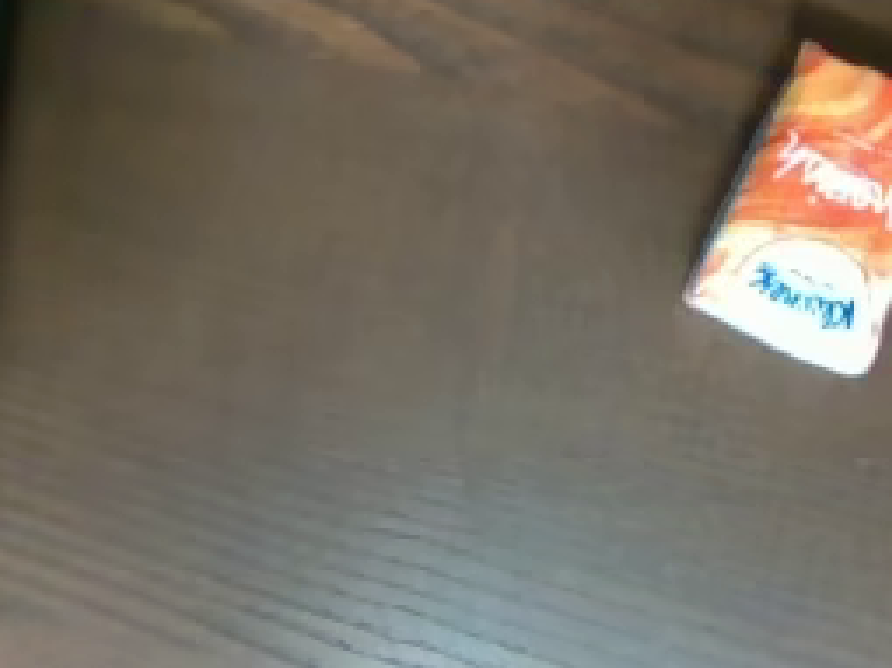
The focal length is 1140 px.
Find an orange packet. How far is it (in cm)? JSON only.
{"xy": [799, 271], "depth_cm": 28.8}
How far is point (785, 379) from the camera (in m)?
0.32
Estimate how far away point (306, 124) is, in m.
0.33
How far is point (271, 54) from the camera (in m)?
0.33
